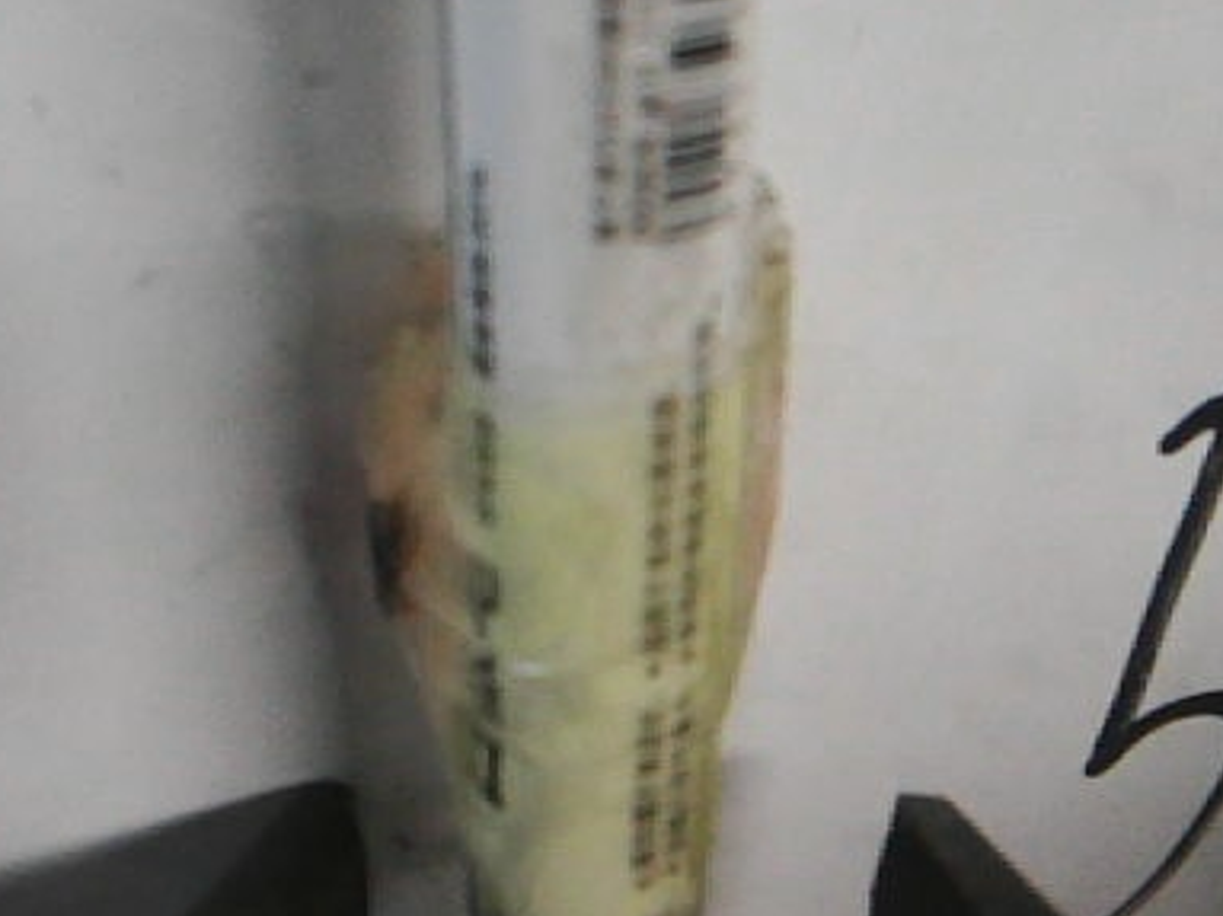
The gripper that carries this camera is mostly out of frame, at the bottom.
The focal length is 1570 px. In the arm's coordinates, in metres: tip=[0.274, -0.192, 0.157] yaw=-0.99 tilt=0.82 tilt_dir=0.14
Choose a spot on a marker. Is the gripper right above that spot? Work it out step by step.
Marker: at (579, 390)
Spot straight below the gripper: (615, 903)
Gap right in the image ~ -0.021 m
Gap up in the image ~ 0.022 m
Image right, in the arm's axes = (cos(yaw), sin(yaw)) = (cos(-0.99), sin(-0.99)) = (0.549, -0.836)
Image up, in the arm's axes = (-sin(yaw), cos(yaw)) = (0.836, 0.549)
Move = gap right * image right + gap up * image up = -0.021 * (0.549, -0.836) + 0.022 * (0.836, 0.549) = (0.007, 0.030) m
New position = tip + move = (0.274, -0.192) + (0.007, 0.030) = (0.281, -0.162) m
Distance to move = sqrt(0.007**2 + 0.030**2) = 0.031 m
Lined up (within 0.02 m)? 0.031 >= 0.02, so no
